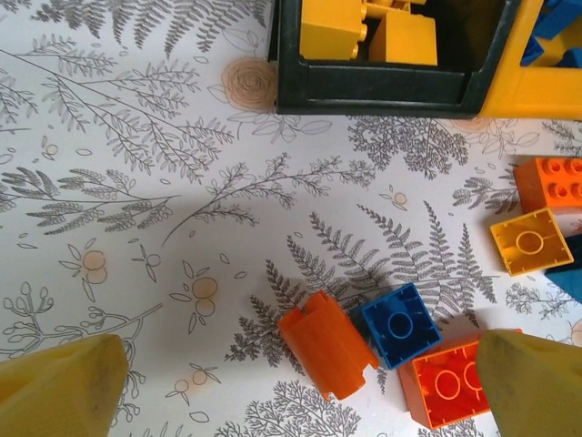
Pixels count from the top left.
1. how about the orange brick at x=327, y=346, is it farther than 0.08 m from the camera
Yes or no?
yes
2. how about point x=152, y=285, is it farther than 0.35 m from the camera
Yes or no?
no
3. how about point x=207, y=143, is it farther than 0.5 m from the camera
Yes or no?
no
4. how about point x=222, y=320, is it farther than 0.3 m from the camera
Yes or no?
no
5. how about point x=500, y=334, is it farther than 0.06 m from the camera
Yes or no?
yes
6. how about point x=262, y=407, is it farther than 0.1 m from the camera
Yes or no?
yes
